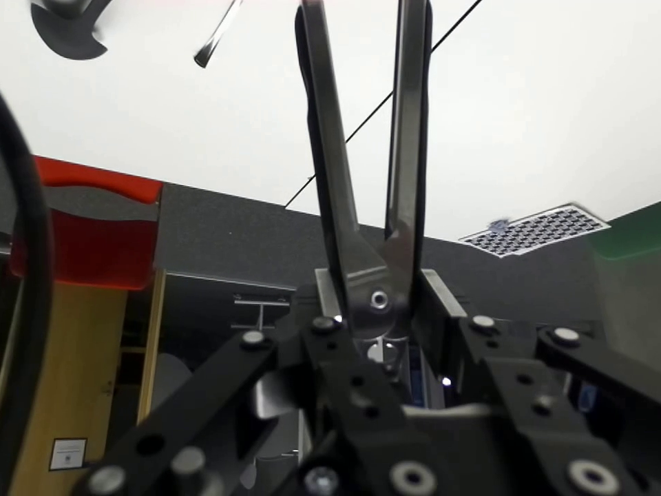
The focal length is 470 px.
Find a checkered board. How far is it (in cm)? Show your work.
Pixel: (534, 231)
Endpoints: (479, 249), (591, 215)
Span in the image = sqrt((591 - 479)^2 + (249 - 215)^2) = 117 px
Physical span: about 28.8 cm
Depth = focal length * physical span / span in the image = 470 * 28.8 / 117 = 115.7 cm
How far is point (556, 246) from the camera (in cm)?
333.7
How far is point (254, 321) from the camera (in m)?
5.211
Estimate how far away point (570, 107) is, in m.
0.755
